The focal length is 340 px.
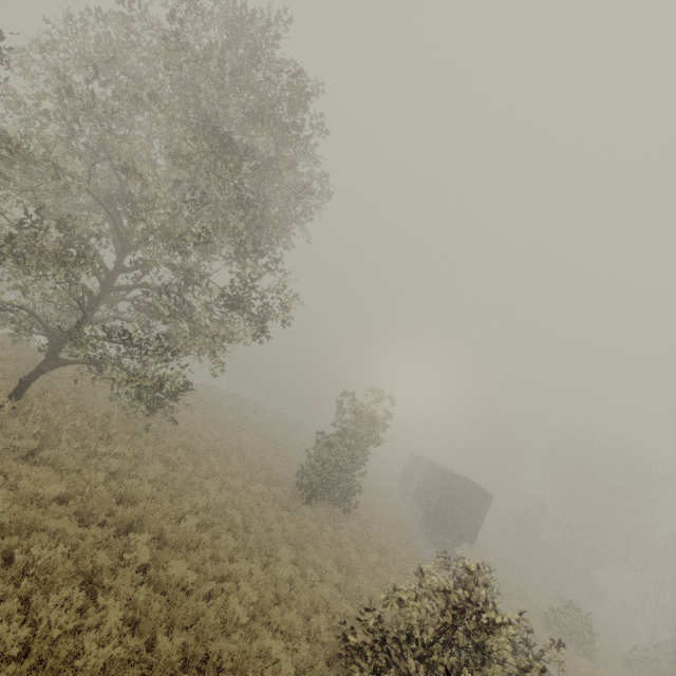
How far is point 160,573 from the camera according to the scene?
7.41 m

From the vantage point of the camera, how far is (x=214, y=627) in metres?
6.74

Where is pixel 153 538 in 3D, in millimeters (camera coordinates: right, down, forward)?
(-4976, 5404, 9125)

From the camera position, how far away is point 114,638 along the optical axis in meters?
5.48

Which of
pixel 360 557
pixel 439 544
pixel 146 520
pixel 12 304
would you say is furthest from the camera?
pixel 439 544

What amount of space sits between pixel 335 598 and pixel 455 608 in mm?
6590

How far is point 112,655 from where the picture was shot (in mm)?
5195

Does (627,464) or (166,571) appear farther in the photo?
(627,464)

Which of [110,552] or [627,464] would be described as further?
[627,464]

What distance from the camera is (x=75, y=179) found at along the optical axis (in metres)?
9.91

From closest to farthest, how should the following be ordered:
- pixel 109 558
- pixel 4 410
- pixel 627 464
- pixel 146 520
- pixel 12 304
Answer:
pixel 109 558 < pixel 146 520 < pixel 4 410 < pixel 12 304 < pixel 627 464

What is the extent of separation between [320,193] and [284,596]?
47.7ft

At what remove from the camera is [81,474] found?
9594mm

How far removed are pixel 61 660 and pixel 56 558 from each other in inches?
81.0

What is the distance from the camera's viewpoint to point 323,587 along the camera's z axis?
10305 mm

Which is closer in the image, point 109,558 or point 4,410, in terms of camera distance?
point 109,558

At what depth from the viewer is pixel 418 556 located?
19453mm
